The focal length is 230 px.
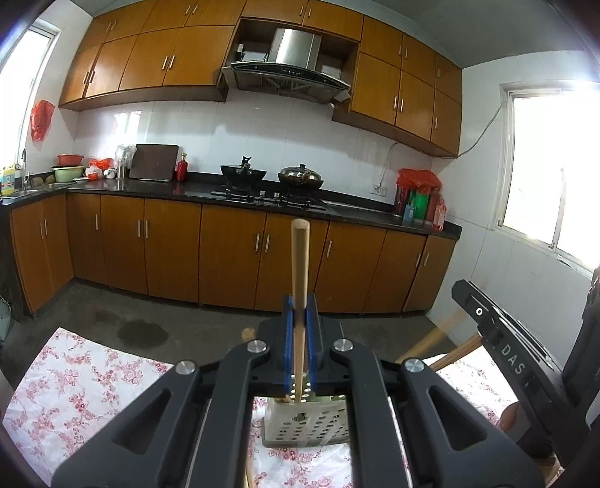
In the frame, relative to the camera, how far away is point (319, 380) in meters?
0.066

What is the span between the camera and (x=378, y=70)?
4.067 ft

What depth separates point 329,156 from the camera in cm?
174.4

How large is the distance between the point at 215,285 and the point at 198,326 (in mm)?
279

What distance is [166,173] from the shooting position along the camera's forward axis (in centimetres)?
149.1

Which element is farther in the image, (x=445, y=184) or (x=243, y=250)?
(x=445, y=184)

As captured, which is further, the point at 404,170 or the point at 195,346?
the point at 404,170

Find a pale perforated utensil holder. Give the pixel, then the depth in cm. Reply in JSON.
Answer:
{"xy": [308, 424], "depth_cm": 19.6}

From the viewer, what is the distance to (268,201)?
1301 mm

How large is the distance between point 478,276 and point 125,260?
96.19 inches

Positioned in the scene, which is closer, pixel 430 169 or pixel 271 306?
pixel 271 306

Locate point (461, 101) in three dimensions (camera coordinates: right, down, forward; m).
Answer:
(1.490, -1.309, 1.397)

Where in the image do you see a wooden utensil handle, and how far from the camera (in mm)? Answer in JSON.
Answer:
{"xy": [300, 270], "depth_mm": 97}

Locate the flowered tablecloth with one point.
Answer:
[82,390]

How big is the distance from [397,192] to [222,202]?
147.8cm

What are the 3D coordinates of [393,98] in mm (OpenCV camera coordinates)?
(687, -1067, 1327)

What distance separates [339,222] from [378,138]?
0.998m

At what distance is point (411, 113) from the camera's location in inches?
54.41

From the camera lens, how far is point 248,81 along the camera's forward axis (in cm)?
127.3

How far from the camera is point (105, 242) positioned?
3.635ft
